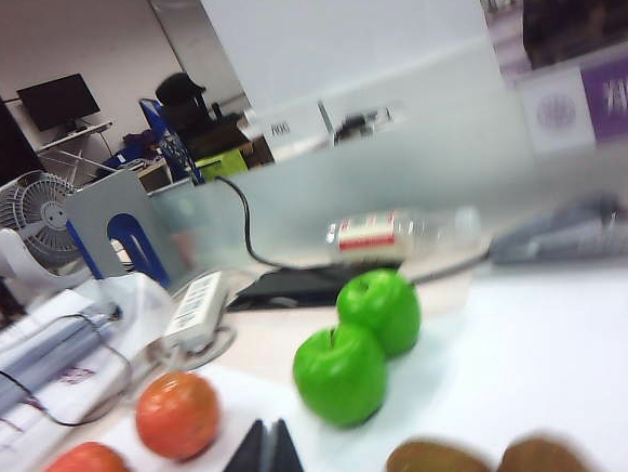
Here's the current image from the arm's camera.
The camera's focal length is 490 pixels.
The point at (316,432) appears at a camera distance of 42.8cm.
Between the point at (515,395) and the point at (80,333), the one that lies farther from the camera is the point at (80,333).
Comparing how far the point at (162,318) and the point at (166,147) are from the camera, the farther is the point at (166,147).
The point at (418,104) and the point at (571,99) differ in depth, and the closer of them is the point at (571,99).
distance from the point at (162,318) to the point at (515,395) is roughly 49.9cm
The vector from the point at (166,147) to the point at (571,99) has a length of 79.6cm.
